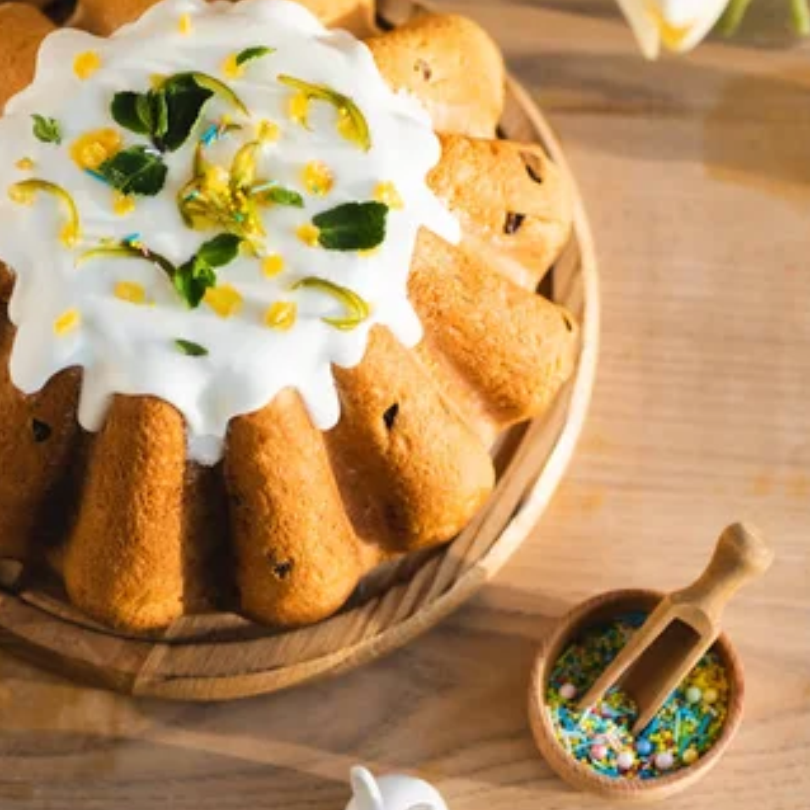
Measured side to side, is the wooden scoop at (681, 625) larger than 0.5 inches? Reply YES or NO.
YES
How long is the wooden scoop at (681, 625) from one end to the other?
3.5 inches
For the small wooden bowl at (587, 773), is its width over 6 inches? Reply YES or NO.
NO
Tell me the distance from the camera to the wooden scoop at (681, 625).
40.8 inches
